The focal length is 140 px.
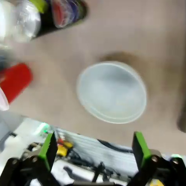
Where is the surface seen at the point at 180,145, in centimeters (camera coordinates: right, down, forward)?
(20.6, 12.2, 26.9)

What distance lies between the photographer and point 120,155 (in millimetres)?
636

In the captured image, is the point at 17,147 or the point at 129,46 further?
the point at 17,147

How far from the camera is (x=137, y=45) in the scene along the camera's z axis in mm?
201

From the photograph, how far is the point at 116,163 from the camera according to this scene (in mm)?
696

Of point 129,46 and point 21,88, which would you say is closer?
point 129,46

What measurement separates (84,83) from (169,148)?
0.838 feet

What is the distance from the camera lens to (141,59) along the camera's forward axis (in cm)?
21.0

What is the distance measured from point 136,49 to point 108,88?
9.2 cm

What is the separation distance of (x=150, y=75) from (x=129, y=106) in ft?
0.229

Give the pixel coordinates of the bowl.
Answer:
(111,93)

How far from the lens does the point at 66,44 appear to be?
253mm

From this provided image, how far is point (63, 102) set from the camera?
349 mm

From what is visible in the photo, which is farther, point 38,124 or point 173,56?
point 38,124

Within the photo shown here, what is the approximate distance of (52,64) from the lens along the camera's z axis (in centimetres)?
29.4

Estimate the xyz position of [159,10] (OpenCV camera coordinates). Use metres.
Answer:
(0.093, -0.116, 0.157)

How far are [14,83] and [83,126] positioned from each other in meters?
0.211

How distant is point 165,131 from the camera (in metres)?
0.265
